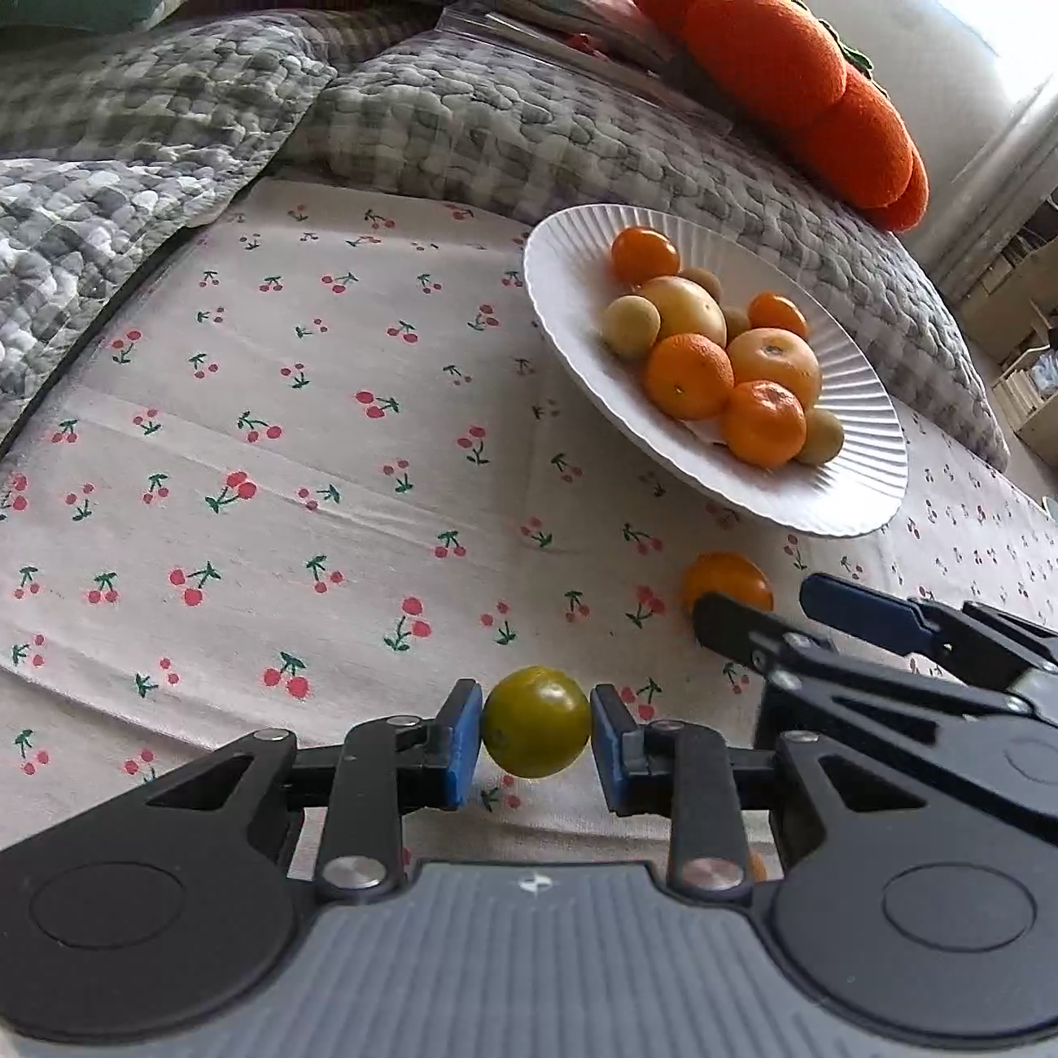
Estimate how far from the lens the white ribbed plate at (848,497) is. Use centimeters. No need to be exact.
24cm
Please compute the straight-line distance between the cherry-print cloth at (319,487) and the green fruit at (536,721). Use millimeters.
114mm
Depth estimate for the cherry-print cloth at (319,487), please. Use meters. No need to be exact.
0.20m
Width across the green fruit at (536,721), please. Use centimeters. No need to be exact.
3cm
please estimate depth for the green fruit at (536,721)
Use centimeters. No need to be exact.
14cm
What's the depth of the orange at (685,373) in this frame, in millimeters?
235mm
